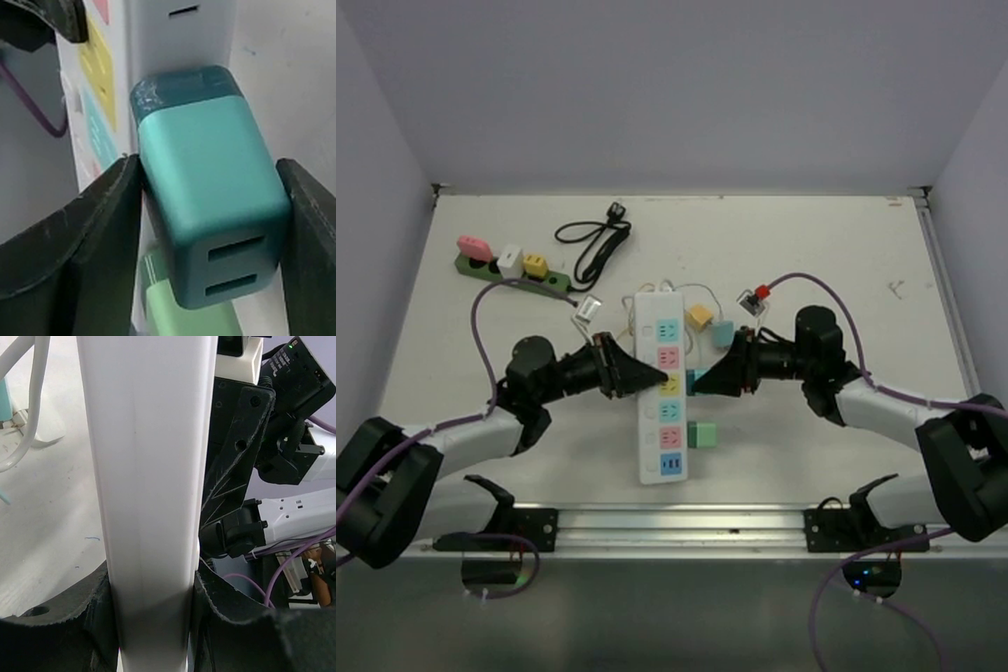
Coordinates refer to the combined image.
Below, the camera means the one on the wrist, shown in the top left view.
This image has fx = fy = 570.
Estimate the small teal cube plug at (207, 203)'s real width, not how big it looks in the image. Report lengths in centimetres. 2.8 cm
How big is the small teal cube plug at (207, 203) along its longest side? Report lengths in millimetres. 56 mm
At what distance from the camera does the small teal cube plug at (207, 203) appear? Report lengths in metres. 0.119 m
